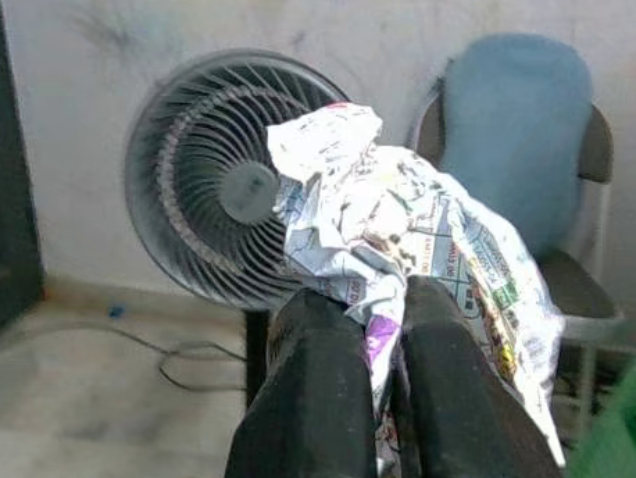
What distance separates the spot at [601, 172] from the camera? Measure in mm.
about 1082 mm
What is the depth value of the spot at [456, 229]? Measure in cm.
about 10.8 cm
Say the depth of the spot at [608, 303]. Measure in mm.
about 953 mm
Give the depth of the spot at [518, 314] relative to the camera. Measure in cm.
about 10.7 cm
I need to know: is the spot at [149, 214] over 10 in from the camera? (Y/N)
Y
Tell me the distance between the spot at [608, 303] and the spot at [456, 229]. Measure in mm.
about 975 mm
